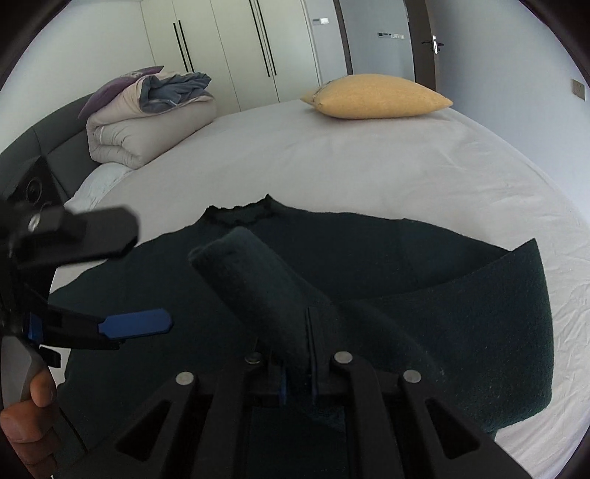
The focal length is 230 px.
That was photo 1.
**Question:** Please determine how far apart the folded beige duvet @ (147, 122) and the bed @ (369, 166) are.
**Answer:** 97.9 centimetres

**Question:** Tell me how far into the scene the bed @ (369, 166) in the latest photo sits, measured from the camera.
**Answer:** 35.9 centimetres

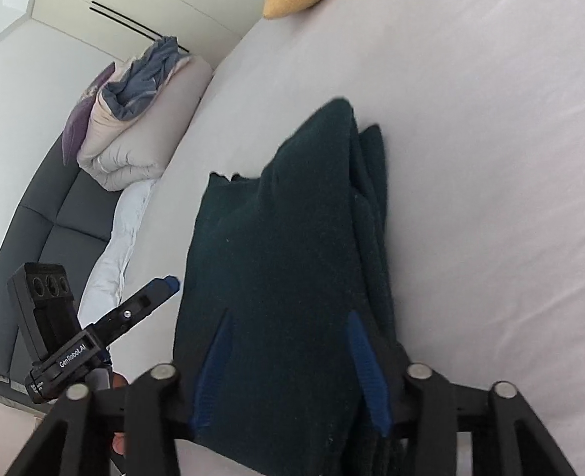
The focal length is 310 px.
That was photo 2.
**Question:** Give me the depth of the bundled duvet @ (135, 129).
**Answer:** 104.5 centimetres

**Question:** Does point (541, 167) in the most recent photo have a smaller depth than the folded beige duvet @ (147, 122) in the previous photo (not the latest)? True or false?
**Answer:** True

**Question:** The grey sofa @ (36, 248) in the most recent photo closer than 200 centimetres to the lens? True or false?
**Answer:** True

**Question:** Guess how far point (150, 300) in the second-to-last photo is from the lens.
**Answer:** 22.2 centimetres

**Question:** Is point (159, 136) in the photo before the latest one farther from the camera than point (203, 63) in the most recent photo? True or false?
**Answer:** False

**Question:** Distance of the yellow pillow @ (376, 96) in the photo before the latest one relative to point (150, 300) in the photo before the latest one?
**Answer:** 66.8 centimetres

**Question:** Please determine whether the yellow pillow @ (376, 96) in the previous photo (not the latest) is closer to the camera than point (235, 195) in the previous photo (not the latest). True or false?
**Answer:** False

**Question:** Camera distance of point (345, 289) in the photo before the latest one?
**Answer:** 19.1 centimetres

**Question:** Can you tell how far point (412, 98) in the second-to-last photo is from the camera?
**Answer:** 48.4 centimetres

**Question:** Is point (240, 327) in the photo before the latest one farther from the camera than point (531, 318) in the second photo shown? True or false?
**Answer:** True

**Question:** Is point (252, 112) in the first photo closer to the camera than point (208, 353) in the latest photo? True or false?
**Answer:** False

